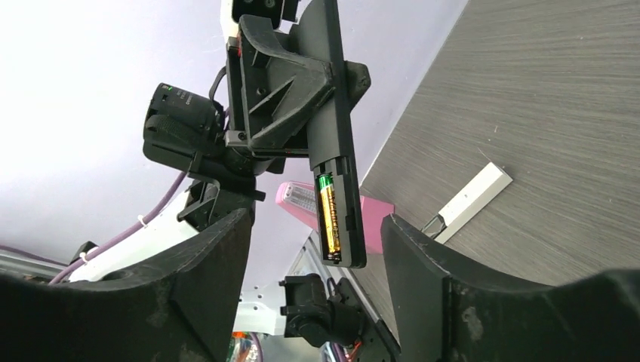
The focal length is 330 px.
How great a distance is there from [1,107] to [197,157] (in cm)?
51.2

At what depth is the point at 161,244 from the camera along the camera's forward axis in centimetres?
34.9

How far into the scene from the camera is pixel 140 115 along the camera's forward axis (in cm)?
61.5

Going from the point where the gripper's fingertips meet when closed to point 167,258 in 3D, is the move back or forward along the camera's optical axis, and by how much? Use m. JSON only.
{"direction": "back", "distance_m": 0.061}

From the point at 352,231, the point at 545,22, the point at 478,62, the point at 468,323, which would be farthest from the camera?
the point at 478,62

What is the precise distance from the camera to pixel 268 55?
0.220 m

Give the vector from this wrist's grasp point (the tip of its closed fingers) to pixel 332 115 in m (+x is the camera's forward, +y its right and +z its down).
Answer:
(0.017, 0.008, -0.051)

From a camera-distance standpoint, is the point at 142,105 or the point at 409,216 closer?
the point at 409,216

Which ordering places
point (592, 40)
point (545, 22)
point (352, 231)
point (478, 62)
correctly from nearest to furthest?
1. point (352, 231)
2. point (592, 40)
3. point (545, 22)
4. point (478, 62)

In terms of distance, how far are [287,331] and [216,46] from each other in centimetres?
51.3

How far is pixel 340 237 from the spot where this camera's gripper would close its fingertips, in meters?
0.021

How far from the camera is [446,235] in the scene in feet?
1.492

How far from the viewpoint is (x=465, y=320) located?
2.55 inches

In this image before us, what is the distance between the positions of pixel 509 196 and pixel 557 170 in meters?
0.059

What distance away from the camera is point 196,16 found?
0.584 m

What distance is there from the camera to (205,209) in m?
0.338

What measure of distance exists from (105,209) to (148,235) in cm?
39.5

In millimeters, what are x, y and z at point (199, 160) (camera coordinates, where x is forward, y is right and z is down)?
(307, -115, -21)

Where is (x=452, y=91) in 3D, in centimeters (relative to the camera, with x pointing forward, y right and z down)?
(58.0, 23.3, -16.2)

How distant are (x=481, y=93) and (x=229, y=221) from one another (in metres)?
0.513

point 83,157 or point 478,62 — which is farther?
point 83,157

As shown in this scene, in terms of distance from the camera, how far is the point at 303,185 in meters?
0.546

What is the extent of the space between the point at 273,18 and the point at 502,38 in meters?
0.433

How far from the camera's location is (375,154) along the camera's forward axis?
2.554 feet

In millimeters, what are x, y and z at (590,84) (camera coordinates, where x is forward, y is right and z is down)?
(378, 314, -115)

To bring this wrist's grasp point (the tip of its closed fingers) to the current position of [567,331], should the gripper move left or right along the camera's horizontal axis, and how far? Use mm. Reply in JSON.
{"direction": "right", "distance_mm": 36}

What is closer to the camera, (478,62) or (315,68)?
(315,68)
